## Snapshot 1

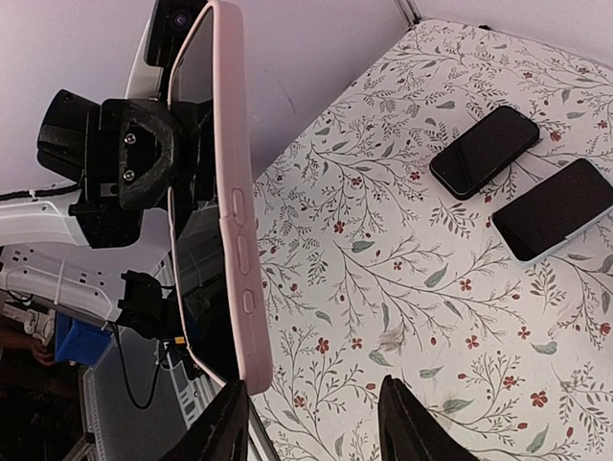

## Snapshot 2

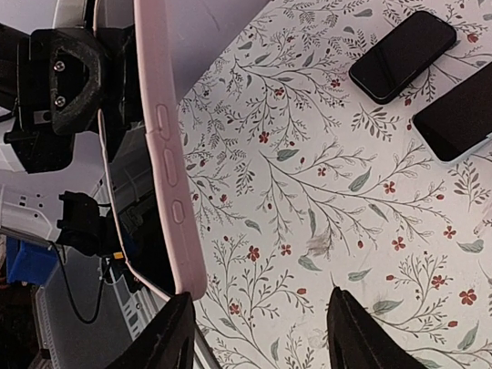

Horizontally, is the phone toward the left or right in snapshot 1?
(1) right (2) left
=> 1
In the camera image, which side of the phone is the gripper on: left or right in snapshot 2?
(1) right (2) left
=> 2
